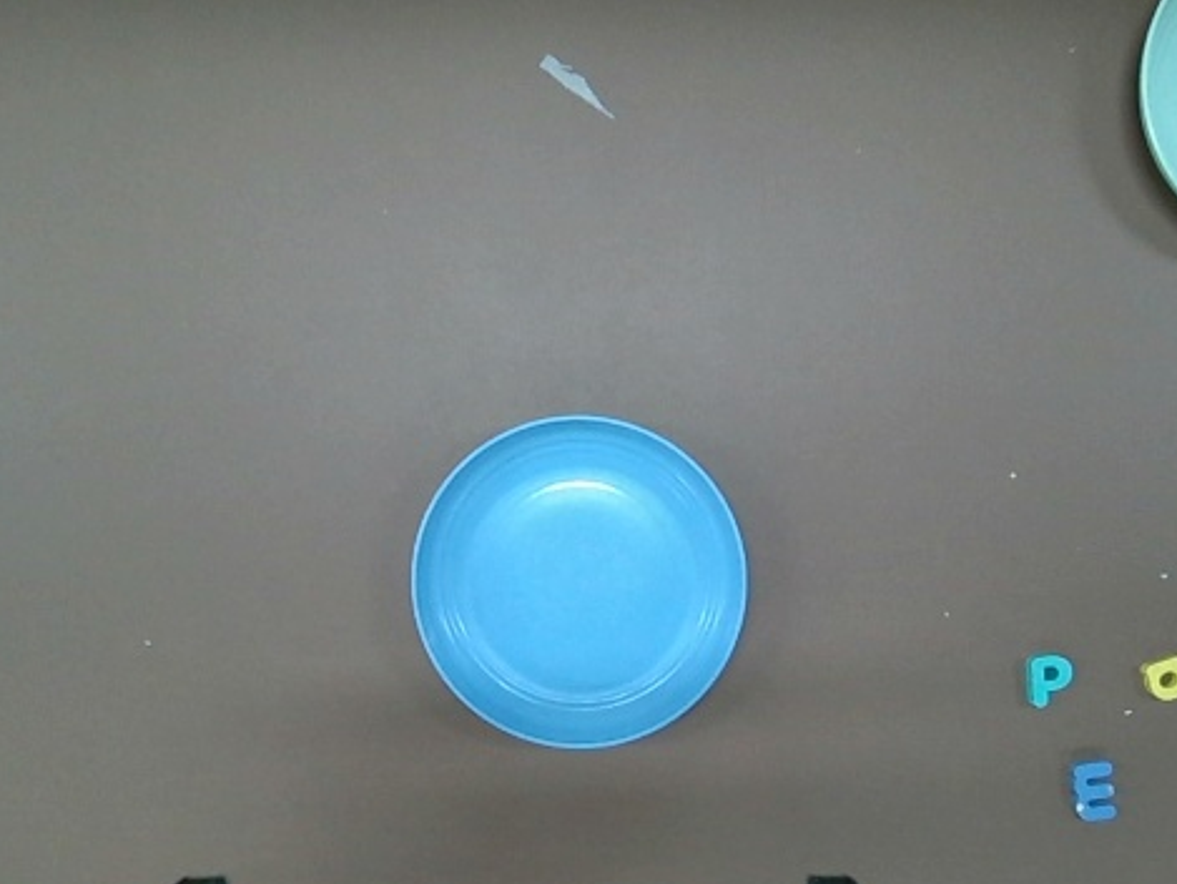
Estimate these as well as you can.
### Is the blue plate @ (578, 556)'s width bigger than 5 inches?
Yes.

